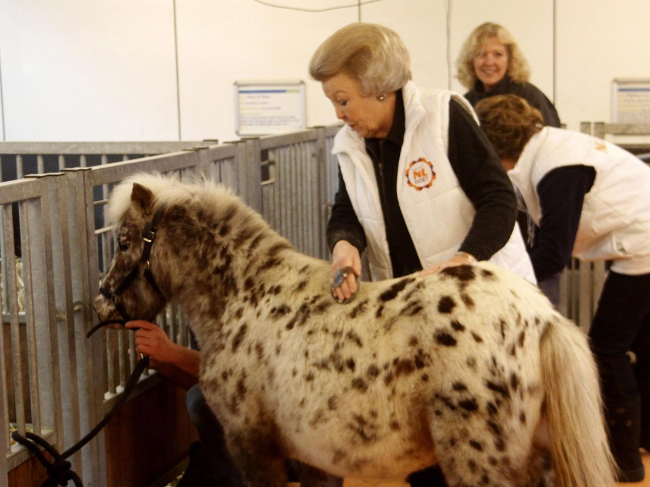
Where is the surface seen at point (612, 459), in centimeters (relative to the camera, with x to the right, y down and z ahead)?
(72, 54, 211)

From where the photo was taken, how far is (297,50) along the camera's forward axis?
5898 mm

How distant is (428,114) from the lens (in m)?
2.36

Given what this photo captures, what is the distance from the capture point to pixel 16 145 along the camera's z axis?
4477 millimetres

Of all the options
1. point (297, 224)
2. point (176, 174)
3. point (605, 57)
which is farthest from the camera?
point (605, 57)

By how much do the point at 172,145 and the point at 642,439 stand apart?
8.79 ft

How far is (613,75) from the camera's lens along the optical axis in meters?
5.40

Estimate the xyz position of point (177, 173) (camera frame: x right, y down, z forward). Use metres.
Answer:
(-0.48, -0.23, 2.78)

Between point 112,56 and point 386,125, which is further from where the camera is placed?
point 112,56

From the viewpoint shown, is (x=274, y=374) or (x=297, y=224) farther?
(x=297, y=224)

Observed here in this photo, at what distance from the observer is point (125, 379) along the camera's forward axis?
109 inches

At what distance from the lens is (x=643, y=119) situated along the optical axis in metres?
5.40

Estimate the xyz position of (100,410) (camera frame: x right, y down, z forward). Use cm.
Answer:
(-68, 51, 256)

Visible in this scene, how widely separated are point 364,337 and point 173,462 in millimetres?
1316

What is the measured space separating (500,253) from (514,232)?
0.45ft

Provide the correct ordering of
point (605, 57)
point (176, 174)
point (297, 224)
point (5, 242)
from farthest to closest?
point (605, 57) > point (297, 224) > point (176, 174) > point (5, 242)

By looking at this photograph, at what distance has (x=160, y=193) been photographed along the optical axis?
239cm

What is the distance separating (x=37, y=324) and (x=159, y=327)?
0.43 meters

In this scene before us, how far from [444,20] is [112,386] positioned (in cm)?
382

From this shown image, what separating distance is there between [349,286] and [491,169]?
540mm

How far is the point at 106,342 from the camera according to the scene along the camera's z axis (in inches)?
104

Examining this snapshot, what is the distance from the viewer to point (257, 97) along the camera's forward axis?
233 inches

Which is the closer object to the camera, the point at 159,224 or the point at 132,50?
the point at 159,224
